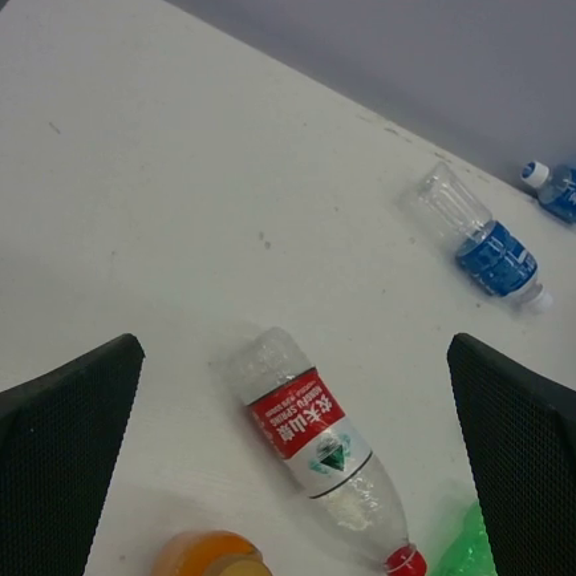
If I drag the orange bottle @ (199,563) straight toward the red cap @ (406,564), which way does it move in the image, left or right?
right
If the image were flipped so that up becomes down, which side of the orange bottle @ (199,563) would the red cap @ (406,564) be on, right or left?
right
